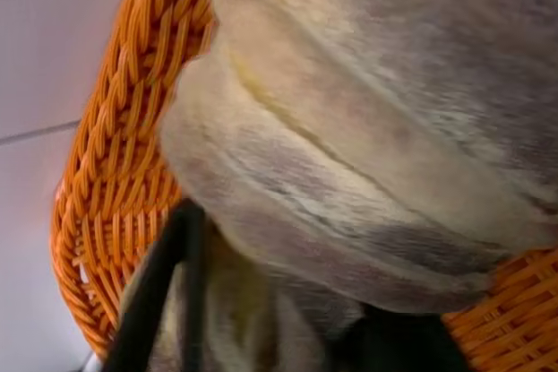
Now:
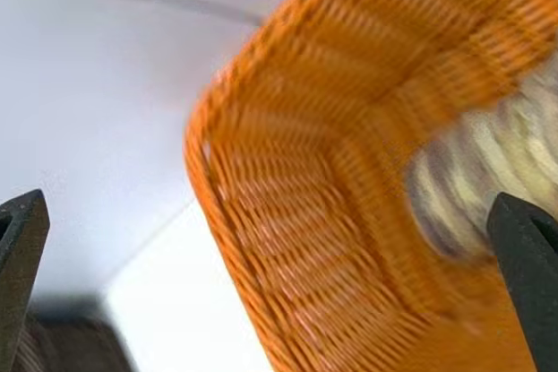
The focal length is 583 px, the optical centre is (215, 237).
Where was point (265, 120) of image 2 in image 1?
[142, 222]
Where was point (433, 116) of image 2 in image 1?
hidden
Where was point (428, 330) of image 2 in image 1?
out of view
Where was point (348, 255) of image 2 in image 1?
hidden
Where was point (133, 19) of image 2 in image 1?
out of view
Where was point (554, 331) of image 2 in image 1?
on the gripper
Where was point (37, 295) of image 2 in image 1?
out of view
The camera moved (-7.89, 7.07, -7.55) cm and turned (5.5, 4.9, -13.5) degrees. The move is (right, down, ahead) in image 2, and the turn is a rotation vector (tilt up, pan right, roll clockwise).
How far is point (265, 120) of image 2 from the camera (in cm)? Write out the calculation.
Same point in image 1: (142, 222)
Lens distortion: small
Without the rotation = (142, 222) rotated by (-5.5, -4.9, 13.5) degrees = (90, 255)
Shift in x = 90 - 265 = -175 px
Pixels from centre = 90 - 215 = -125 px
Depth = (focal length × move right - pixels from centre × move ahead) / shift = (583 × (-7.89) - (-125) × (-7.55)) / (-175) = (-4599.87 - 943.75) / (-175) = -5543.62 / (-175) = 31.7 cm
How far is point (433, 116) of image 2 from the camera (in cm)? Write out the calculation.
Same point in image 1: hidden, so can't triangulate
Estimated depth ≈ 30.6 cm
